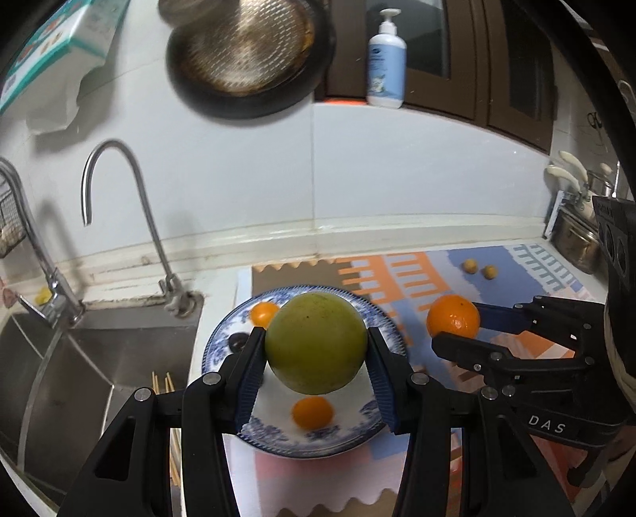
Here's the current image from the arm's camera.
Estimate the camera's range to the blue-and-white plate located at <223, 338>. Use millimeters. 255 mm
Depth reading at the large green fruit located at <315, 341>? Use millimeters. 92 mm
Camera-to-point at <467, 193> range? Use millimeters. 400 mm
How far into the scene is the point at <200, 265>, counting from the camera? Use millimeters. 378 mm
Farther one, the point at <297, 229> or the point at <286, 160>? the point at <297, 229>
